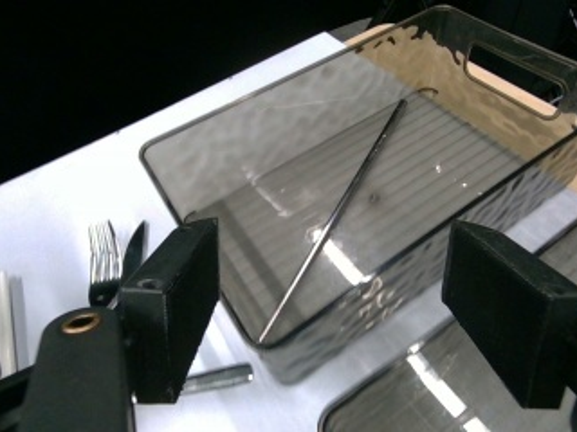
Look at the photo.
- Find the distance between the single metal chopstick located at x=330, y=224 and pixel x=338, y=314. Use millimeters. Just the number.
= 110
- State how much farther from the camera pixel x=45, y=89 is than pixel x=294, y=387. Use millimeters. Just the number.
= 743
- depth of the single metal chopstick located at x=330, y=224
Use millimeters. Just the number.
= 280
